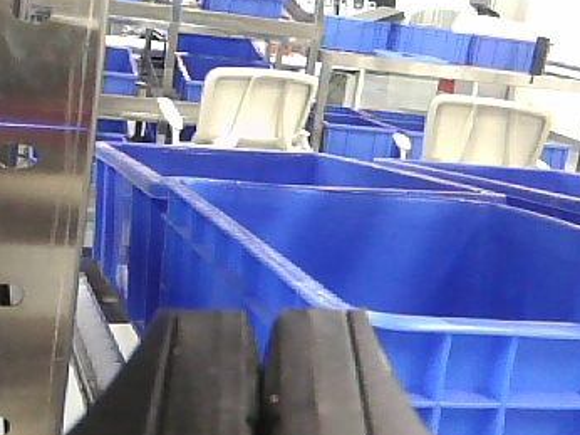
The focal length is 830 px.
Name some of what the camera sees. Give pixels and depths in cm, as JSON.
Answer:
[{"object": "large blue bin", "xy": [533, 283], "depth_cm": 69.0}]

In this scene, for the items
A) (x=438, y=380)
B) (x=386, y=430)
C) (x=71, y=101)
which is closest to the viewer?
(x=386, y=430)

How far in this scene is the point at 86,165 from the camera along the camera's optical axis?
0.872 feet

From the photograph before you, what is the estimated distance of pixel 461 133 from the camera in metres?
2.413

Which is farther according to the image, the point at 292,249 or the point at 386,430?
the point at 292,249

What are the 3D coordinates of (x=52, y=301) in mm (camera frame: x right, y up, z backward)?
(-79, -28, -275)

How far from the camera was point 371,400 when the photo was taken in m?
0.096

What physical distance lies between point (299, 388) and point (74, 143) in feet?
0.605

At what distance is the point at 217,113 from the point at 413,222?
5.230 feet

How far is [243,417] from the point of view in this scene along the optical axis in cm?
9.4

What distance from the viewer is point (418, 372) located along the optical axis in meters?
0.309

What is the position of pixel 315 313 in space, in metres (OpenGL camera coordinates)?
(0.003, -0.012, -0.110)

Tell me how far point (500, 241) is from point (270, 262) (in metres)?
0.410

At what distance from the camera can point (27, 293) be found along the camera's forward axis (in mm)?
271

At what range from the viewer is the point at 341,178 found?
3.423ft

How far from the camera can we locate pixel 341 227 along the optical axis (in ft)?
2.346

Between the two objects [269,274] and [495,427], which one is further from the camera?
[269,274]
